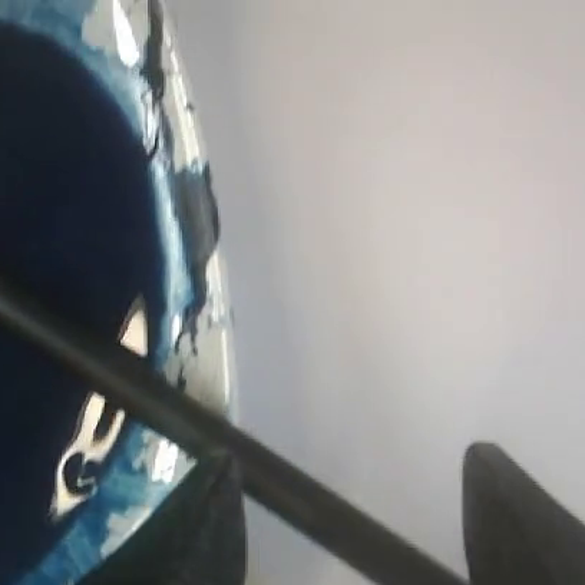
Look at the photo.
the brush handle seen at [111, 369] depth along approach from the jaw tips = 67 millimetres
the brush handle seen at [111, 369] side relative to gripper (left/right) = Left
